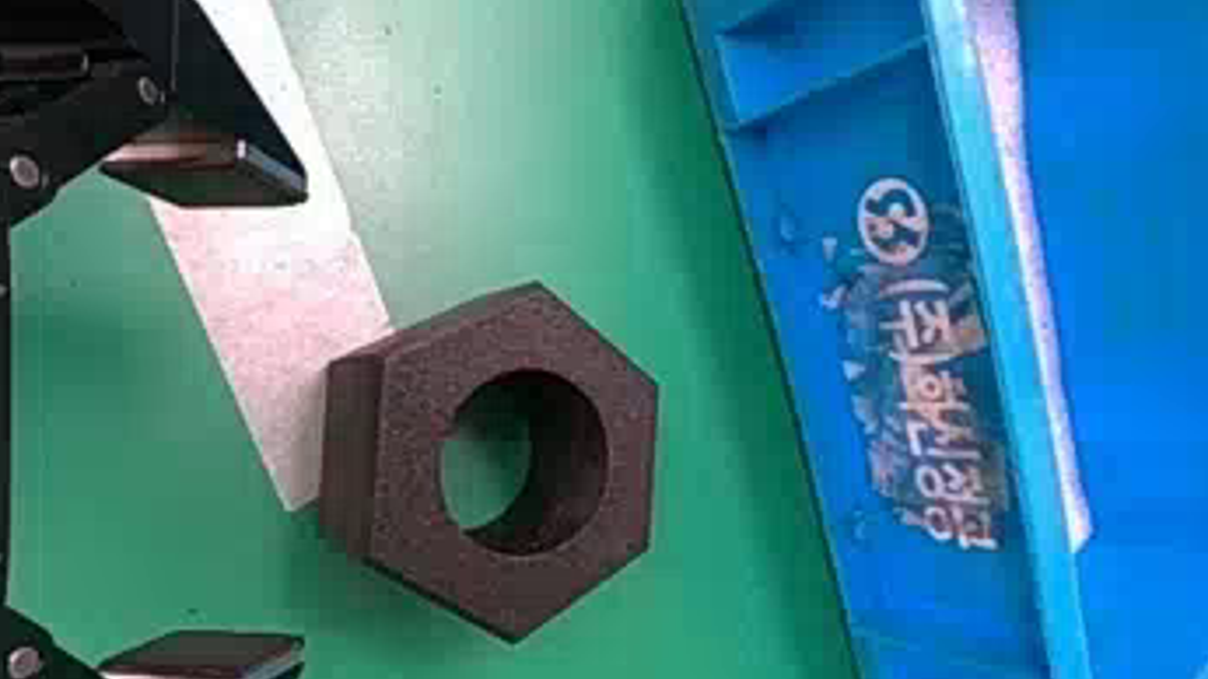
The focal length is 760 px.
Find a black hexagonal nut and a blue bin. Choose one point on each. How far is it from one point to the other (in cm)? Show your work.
Black hexagonal nut: pixel (512, 568), depth ≈ 20.1 cm
Blue bin: pixel (989, 155), depth ≈ 22.7 cm
Difference in the image plane ≈ 18.4 cm
Depth difference = 22.7 - 20.1 = 2.6 cm
Distance = √(difference in the image plane² + depth difference²) = √(18.4² + 2.6²) = 18.6 cm
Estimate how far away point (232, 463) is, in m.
0.207
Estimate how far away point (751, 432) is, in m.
0.312
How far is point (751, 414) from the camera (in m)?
0.311
